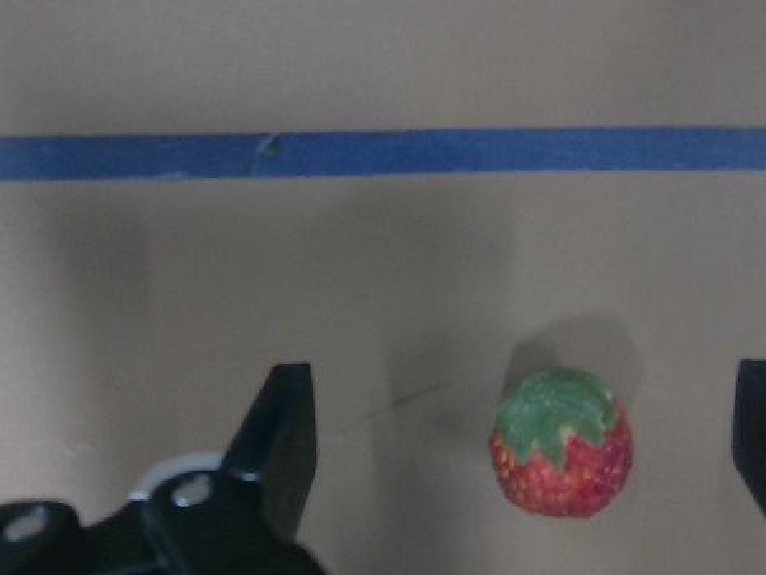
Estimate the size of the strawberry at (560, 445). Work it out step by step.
True size ≈ 3.1 cm
Opposite edges: (560, 368), (560, 516)
Size in pixels = 516 - 368 = 148 px
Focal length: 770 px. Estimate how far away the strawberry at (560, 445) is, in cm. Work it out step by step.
Distance = focal length * true size / size in pixels = 770 * 3.1 / 148 = 16.1 cm
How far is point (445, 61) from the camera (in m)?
0.159
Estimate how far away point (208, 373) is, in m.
0.179
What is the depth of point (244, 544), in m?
0.091
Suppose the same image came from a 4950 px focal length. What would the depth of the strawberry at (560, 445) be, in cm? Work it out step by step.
Distance = focal length * true size / size in pixels = 4950 * 3.1 / 148 = 103.7 cm
